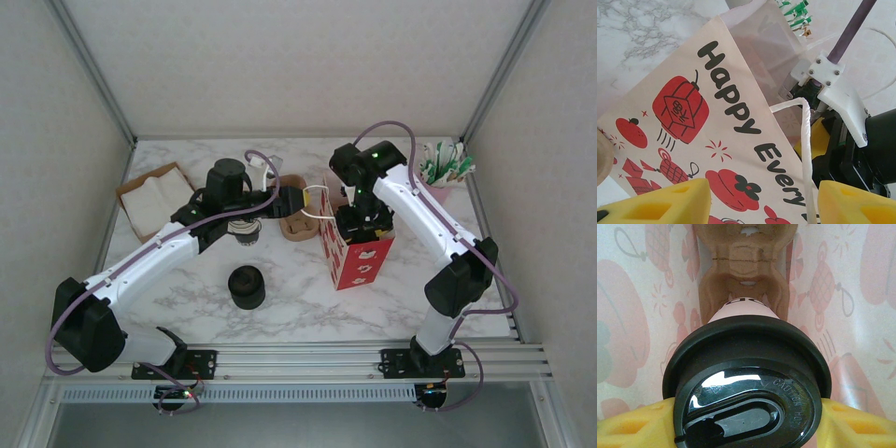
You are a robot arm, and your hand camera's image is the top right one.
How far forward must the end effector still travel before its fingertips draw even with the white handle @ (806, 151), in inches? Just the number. 1.4
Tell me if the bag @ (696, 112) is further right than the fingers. no
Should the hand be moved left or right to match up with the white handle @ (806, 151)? right
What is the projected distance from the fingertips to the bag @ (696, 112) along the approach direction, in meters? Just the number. 0.079
